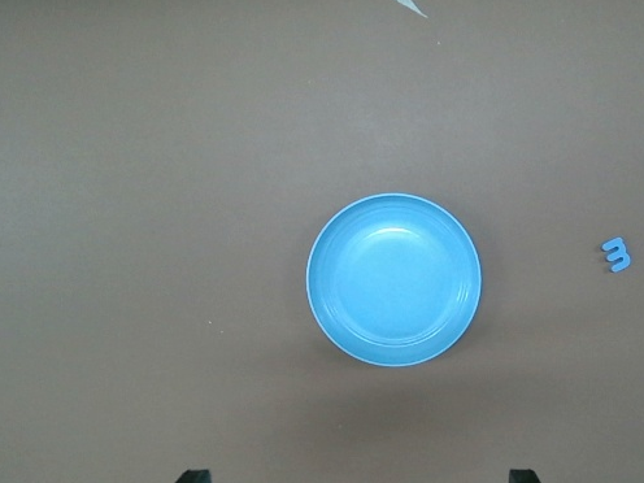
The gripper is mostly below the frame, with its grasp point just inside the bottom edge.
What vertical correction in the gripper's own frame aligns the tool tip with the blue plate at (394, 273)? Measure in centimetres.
Move the gripper 4.6 cm up.
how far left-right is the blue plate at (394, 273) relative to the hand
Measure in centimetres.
1.0 cm to the right, more or less.
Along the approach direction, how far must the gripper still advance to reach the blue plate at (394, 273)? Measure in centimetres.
Around 42.7 cm forward.
